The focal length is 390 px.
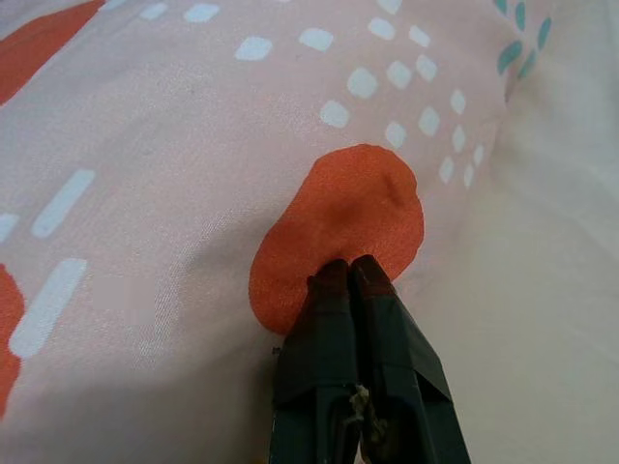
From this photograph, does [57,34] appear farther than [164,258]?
Yes

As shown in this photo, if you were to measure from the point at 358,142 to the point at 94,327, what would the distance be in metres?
0.072

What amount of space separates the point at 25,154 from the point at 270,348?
0.215 feet

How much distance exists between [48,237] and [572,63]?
24.1cm

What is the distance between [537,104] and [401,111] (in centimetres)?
11.6

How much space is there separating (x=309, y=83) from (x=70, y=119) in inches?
2.13

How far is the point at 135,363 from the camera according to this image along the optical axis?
0.073m

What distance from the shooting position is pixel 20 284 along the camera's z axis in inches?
2.78

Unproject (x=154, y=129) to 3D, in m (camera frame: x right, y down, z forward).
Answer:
(-0.033, -0.021, 0.085)

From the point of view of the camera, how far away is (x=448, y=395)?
0.067 meters

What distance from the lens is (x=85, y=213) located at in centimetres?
7.7

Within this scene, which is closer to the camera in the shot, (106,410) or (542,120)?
(106,410)

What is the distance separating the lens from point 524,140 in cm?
17.4

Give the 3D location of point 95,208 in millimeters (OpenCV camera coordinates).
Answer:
(-42, -3, 77)

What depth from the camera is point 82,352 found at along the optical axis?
0.070m

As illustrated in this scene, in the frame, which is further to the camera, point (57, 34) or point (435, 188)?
point (435, 188)

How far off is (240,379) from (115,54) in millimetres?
80

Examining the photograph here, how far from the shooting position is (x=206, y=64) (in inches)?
3.57

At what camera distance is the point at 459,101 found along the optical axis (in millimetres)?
132

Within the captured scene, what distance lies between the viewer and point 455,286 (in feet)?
0.445

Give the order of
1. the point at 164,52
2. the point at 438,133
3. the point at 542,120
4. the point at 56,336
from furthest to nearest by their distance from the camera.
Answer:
the point at 542,120 → the point at 438,133 → the point at 164,52 → the point at 56,336

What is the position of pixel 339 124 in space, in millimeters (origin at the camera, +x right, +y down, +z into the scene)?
(8, -25, 98)

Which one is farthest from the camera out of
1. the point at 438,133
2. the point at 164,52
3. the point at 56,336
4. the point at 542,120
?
the point at 542,120
